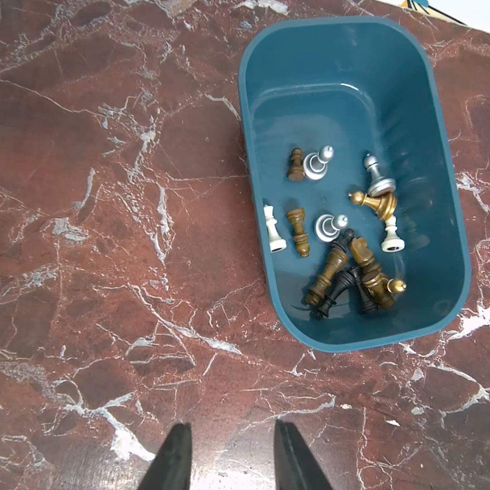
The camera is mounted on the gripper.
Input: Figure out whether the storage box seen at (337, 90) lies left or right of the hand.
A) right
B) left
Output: A
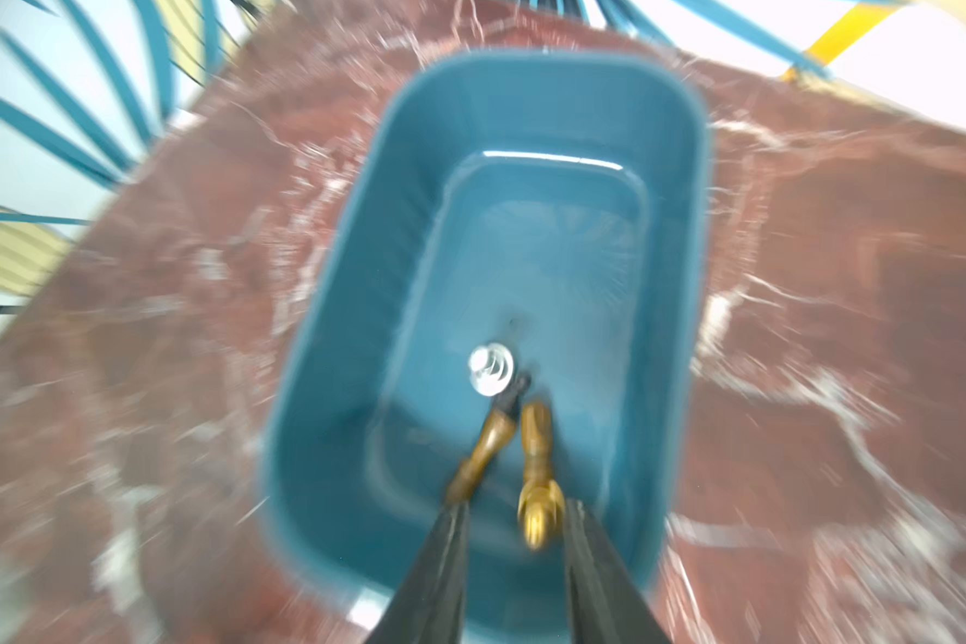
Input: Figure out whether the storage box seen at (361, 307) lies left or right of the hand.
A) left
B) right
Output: A
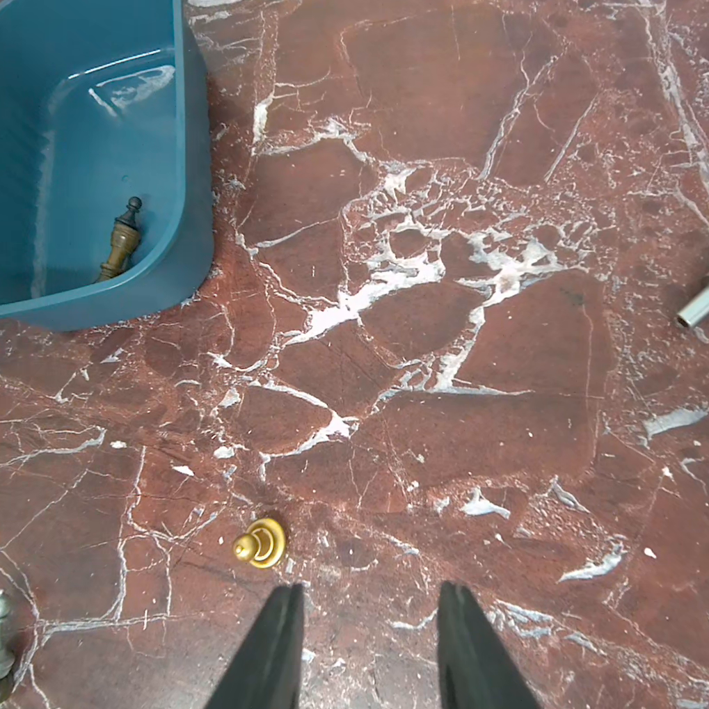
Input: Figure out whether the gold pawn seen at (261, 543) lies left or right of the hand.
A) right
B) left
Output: B
